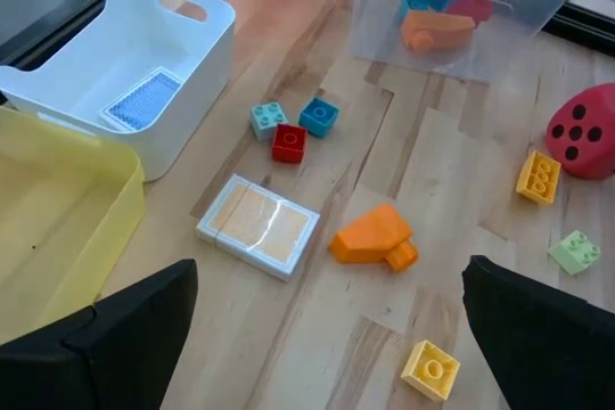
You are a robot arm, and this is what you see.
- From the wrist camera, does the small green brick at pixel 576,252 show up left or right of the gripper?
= right
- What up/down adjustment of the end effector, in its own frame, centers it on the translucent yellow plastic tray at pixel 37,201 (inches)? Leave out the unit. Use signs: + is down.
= 1.9
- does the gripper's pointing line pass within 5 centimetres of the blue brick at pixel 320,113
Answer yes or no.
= Yes
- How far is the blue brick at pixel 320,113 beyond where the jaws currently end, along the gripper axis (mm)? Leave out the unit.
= 318
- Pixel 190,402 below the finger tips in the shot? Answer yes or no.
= Yes
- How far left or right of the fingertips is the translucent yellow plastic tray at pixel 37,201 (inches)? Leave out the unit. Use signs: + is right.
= -9.4
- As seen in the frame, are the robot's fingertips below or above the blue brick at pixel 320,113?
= Below
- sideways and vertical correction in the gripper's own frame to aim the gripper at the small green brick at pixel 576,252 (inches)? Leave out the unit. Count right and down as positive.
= (10.5, 4.2)
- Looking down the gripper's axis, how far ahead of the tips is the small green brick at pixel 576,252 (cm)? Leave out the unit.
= 22.8
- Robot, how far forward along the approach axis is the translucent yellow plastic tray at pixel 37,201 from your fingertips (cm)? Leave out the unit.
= 21.0
